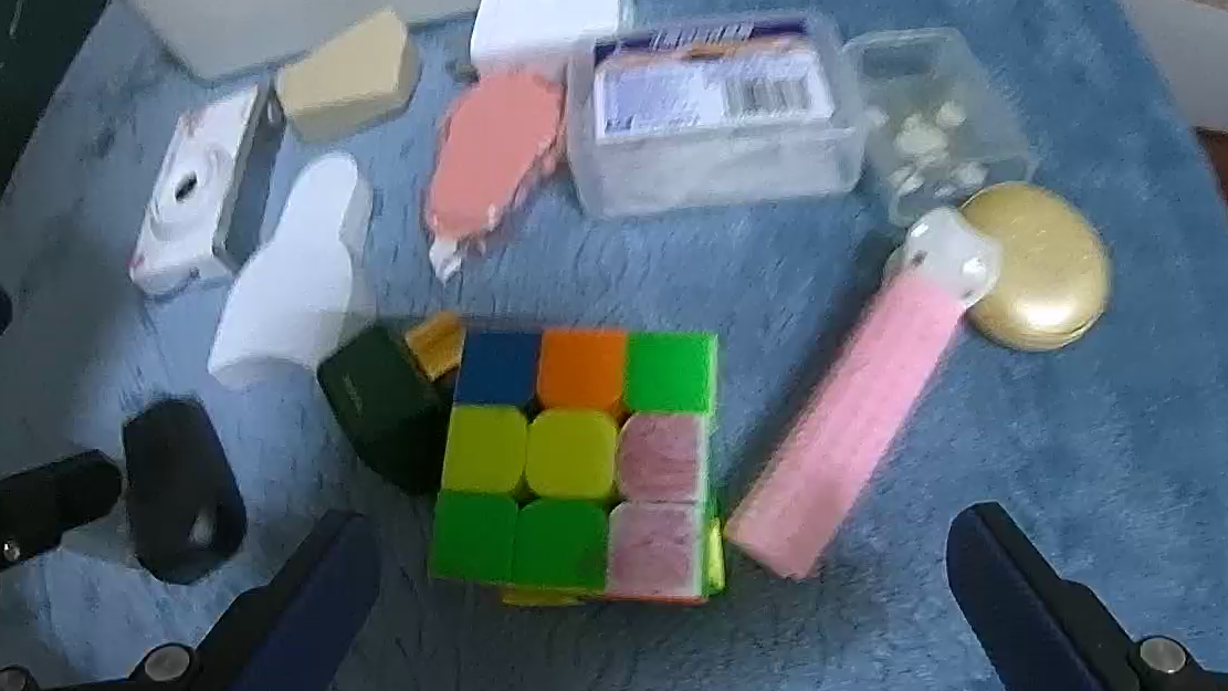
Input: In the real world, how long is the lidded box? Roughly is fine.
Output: 87 mm
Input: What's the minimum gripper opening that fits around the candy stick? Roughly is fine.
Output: 23 mm
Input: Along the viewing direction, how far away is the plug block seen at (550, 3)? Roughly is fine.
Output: 224 mm
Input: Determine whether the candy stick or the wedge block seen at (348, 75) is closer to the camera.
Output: The candy stick
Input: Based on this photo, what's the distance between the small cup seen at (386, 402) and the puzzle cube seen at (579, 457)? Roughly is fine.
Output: 59 mm
